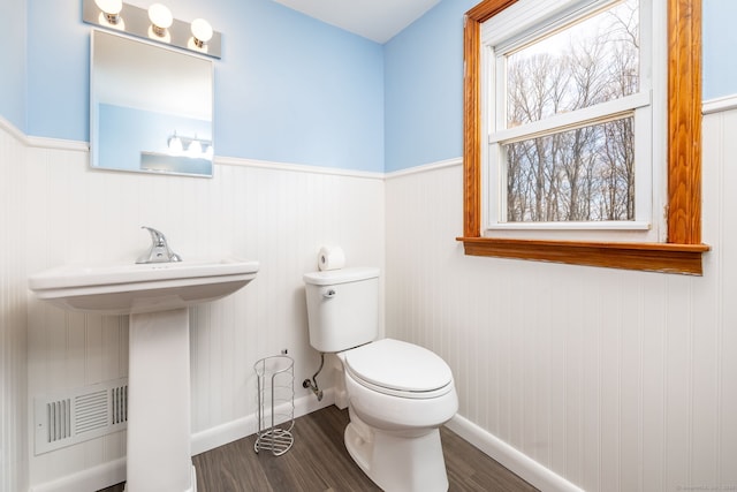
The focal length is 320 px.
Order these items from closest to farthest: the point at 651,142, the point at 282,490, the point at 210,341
the point at 651,142, the point at 282,490, the point at 210,341

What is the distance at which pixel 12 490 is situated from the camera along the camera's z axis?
99 cm

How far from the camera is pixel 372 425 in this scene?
1.20 meters

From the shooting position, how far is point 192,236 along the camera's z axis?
1.44 metres

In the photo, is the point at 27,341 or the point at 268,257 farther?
the point at 268,257

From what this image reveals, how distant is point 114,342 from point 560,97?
6.74 feet

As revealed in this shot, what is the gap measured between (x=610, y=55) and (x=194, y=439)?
7.50 ft

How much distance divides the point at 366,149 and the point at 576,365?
1.54 meters

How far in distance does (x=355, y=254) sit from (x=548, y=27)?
1.40 m

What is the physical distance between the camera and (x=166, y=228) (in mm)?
1378

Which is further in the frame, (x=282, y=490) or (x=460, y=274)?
(x=460, y=274)

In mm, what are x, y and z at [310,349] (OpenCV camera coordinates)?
(-326, 580, 1774)

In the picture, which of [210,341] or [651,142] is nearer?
[651,142]

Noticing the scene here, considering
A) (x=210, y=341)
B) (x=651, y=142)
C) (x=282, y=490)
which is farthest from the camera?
(x=210, y=341)

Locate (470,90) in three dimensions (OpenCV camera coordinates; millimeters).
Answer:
(477, -728, 1484)

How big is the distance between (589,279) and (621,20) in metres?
0.91

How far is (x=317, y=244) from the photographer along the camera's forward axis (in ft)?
5.87

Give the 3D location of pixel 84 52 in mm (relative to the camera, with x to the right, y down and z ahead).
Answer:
(-1103, -752, 1231)

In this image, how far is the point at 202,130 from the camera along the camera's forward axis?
1439 millimetres

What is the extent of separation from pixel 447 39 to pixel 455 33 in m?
0.05

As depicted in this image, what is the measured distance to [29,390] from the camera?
44.6 inches

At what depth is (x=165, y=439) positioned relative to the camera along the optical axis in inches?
44.5

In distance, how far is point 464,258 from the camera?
5.09 ft
